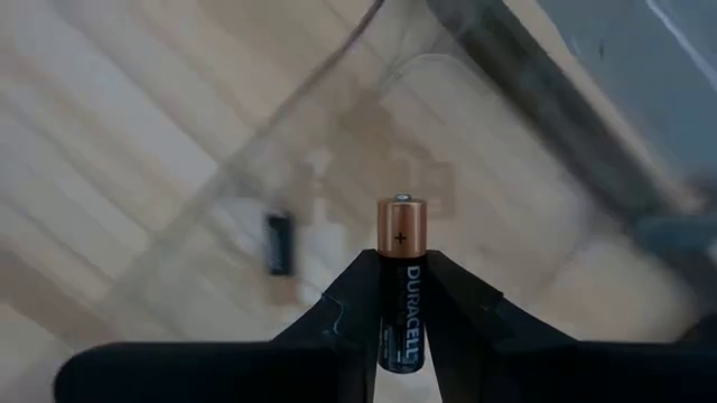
Operator: In the wrist camera image, what side-to-side and up-down translation aligns the tool tip with the small black-and-copper cylindrical battery at 401,208?
A. right: 0.00 meters and up: 0.02 meters
B. right: 0.00 meters and down: 0.02 meters
Robot: A. right: 0.00 meters and up: 0.02 meters
Operator: How far into the scene is the small black-and-copper cylindrical battery at 401,208, counting from the camera?
A. 0.16 meters
B. 0.28 meters
C. 0.10 meters
Robot: C. 0.10 meters
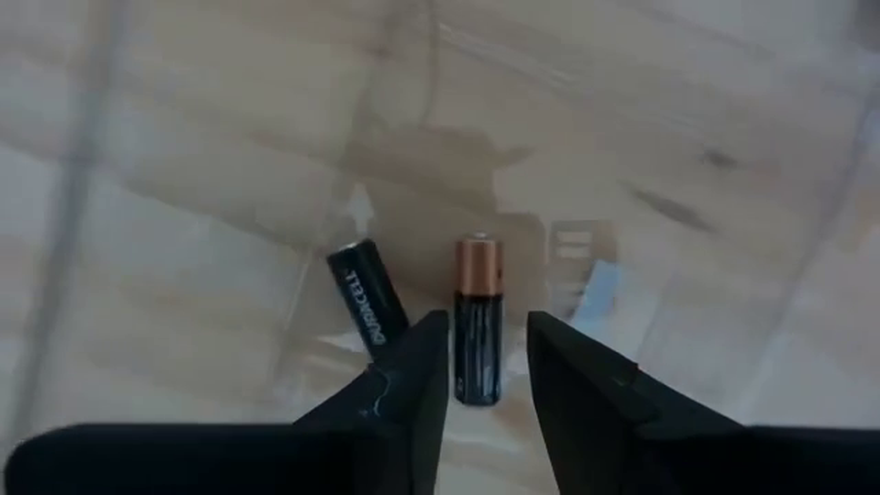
Operator: How far into the scene is the copper-capped battery at 477,248, counting from the camera?
A. 0.12 meters
B. 0.26 meters
Robot: A. 0.12 meters
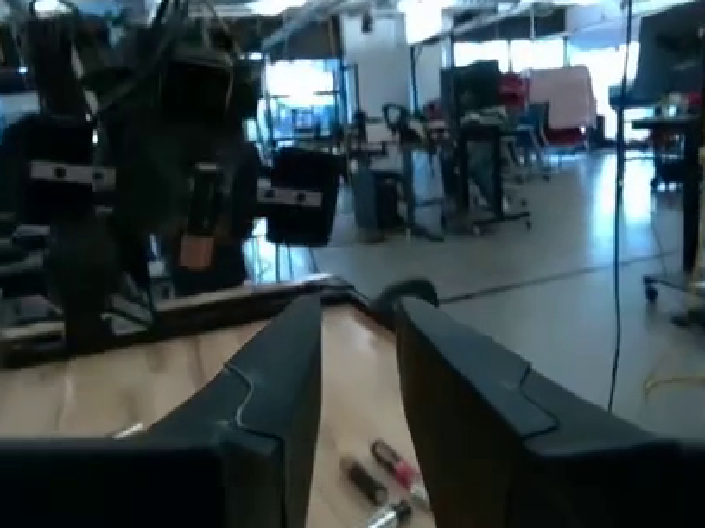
Operator: How far into the scene is the small black-and-copper cylindrical battery at 362,478, counting from the camera?
A. 0.41 meters
B. 0.69 meters
Robot: A. 0.41 meters
